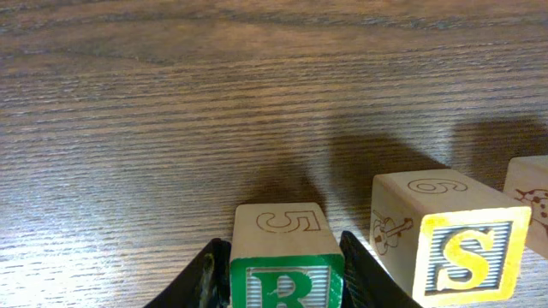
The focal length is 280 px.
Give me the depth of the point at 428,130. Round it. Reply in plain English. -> Close to 10 centimetres.
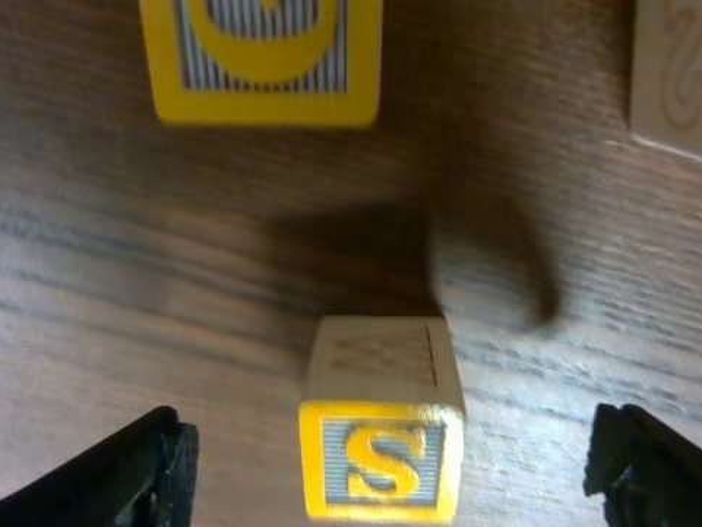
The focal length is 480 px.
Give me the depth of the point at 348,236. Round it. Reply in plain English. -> Close to 11 centimetres.
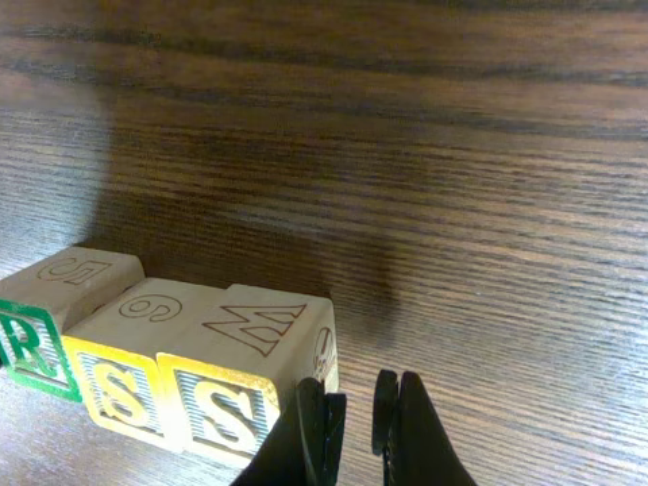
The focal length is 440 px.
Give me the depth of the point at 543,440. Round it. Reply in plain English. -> Close to 10 centimetres.
